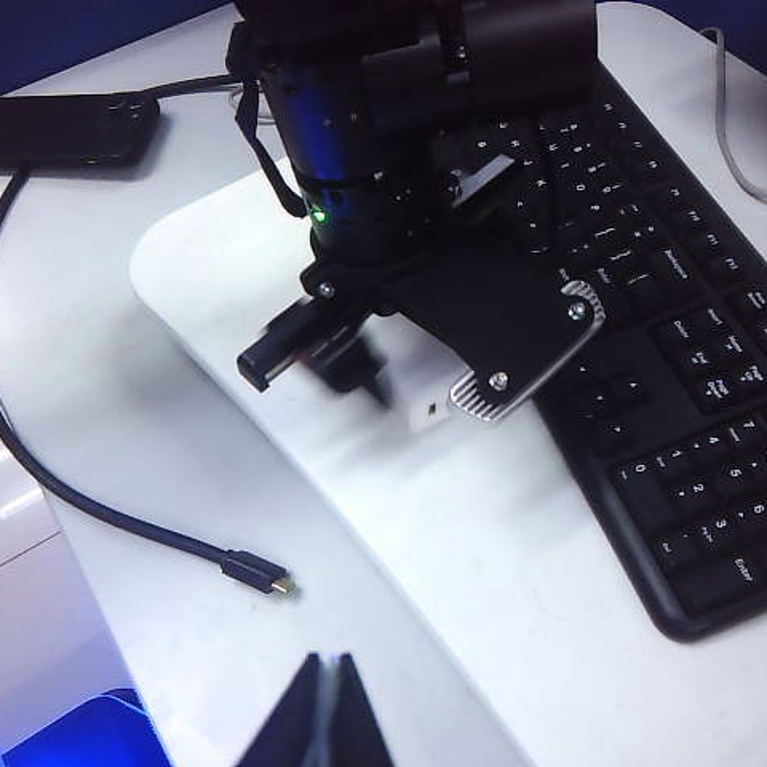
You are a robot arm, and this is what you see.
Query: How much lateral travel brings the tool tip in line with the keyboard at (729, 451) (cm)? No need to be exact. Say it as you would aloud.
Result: right seventeen centimetres
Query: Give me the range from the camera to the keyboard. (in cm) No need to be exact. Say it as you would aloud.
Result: thirty-five centimetres
